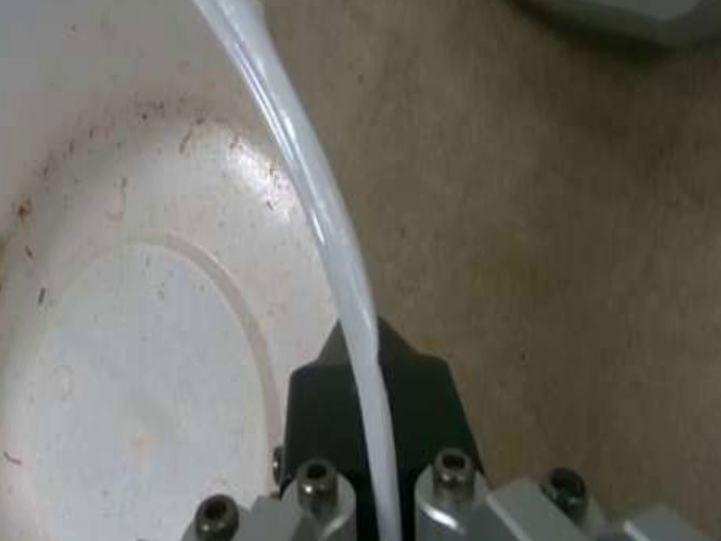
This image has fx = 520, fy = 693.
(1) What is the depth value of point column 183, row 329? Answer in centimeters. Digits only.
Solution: 18.8
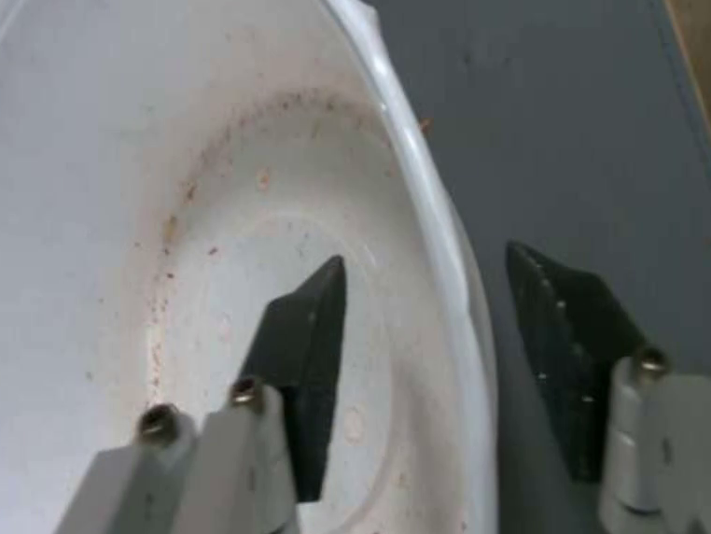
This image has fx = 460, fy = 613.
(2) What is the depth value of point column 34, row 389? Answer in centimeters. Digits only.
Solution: 21.9
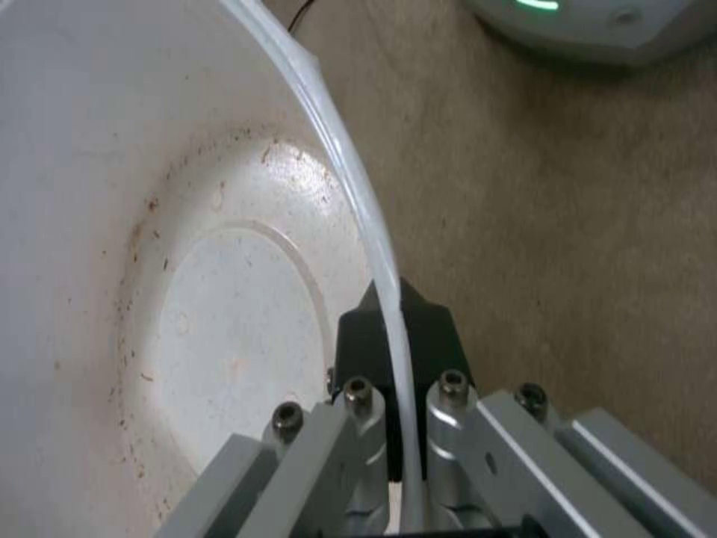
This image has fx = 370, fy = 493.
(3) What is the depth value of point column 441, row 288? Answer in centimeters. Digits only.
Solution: 77.6
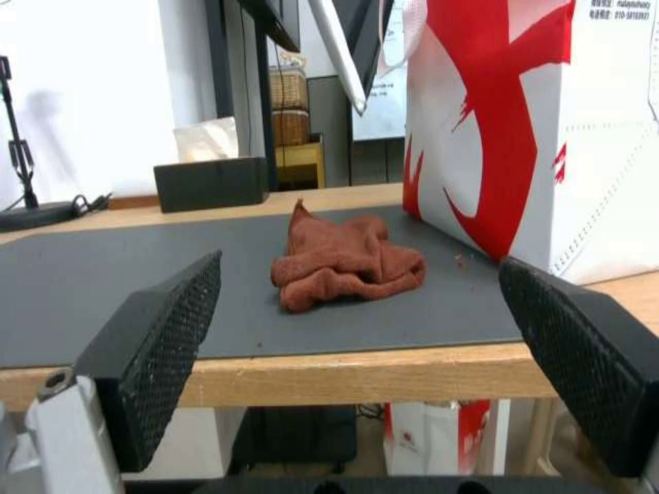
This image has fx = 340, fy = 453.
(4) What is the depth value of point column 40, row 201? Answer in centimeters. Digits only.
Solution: 91.1
